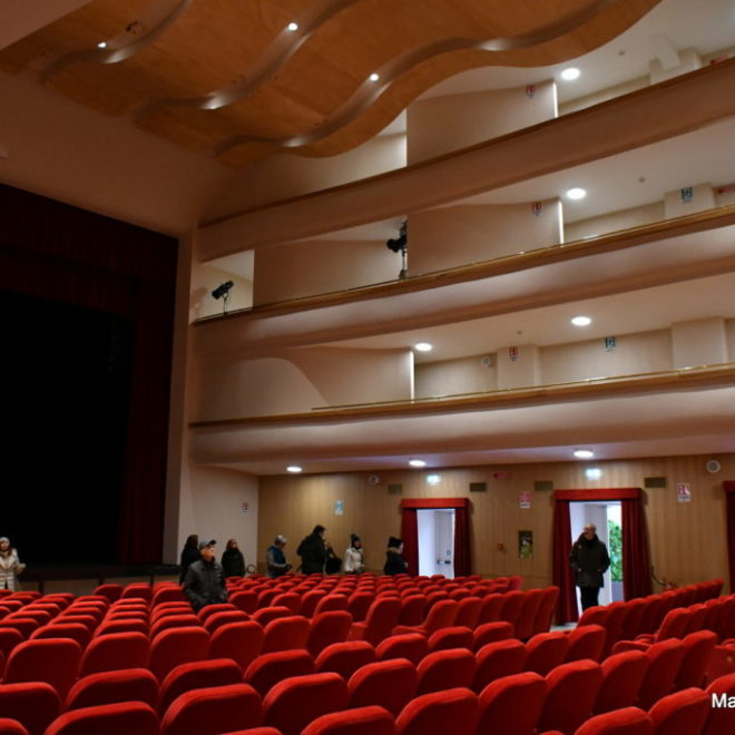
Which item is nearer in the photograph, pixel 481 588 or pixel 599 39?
pixel 481 588

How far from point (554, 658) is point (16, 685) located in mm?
3025

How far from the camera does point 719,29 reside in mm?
14344

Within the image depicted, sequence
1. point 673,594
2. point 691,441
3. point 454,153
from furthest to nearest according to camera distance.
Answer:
point 454,153
point 691,441
point 673,594

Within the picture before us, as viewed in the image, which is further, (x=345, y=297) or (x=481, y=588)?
(x=345, y=297)

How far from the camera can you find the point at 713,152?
520 inches

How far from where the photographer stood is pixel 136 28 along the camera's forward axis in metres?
12.8

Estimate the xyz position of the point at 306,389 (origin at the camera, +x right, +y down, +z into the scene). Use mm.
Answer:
(-1304, 466, 17469)

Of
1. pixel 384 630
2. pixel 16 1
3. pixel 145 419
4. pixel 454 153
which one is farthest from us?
pixel 145 419

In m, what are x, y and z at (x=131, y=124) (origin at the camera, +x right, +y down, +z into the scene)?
(-4.71, -4.87, 16.28)

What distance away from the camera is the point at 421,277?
1502 cm

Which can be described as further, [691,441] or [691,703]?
[691,441]

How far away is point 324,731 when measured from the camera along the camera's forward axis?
270cm

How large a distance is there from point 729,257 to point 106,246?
12.0 metres

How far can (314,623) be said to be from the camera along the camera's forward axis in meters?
6.37

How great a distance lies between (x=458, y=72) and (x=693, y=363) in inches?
265

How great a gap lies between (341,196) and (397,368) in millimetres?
3750

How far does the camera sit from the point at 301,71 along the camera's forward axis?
14.4m

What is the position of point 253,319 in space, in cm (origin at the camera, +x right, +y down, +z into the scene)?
(-243, -103, 1733)

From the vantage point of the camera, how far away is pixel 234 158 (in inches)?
703

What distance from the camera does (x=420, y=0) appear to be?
12.7 meters

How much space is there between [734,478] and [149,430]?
1158cm

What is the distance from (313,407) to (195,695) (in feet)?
47.2
